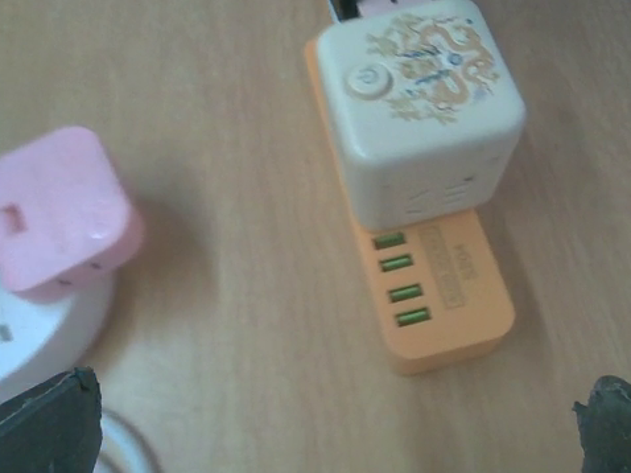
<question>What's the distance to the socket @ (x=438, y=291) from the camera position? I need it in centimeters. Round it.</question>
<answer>19 cm.</answer>
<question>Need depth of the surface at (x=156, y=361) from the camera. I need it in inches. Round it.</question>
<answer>9 in.</answer>
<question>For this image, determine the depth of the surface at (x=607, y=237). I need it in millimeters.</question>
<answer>224 mm.</answer>
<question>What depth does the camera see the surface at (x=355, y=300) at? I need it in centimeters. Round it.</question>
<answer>23 cm.</answer>
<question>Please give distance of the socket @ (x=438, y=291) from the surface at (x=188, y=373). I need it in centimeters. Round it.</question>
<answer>11 cm.</answer>
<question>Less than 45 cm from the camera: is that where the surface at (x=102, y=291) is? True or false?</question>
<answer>True.</answer>
